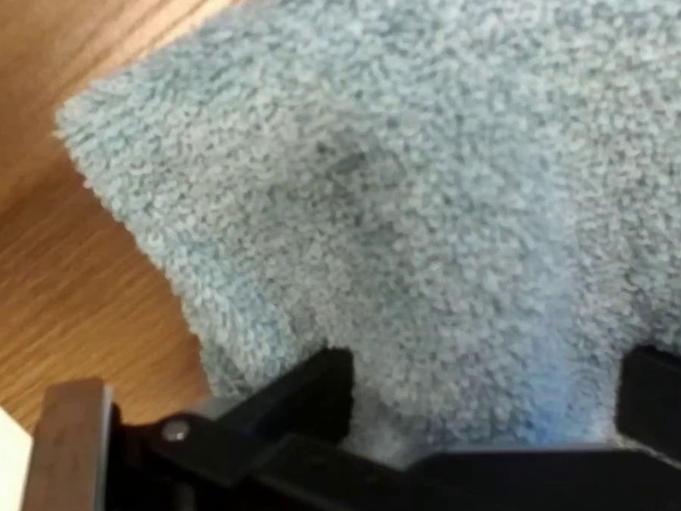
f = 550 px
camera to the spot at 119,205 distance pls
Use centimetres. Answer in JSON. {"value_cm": 12.8}
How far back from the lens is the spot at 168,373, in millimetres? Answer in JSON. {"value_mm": 144}
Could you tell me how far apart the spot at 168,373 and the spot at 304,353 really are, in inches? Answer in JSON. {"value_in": 1.5}
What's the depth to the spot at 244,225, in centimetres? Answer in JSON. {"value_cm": 12.8}
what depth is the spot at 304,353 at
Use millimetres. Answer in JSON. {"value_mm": 134}
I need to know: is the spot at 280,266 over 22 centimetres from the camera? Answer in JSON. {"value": false}
